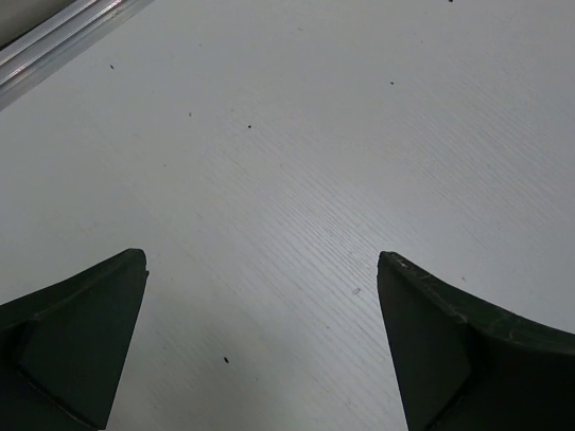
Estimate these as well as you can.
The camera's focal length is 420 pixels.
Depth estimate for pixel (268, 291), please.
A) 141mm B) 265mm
B
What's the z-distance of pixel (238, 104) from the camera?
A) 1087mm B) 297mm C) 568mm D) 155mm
B
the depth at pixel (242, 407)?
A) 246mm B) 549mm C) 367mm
A
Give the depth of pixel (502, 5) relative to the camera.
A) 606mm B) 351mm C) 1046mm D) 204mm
B
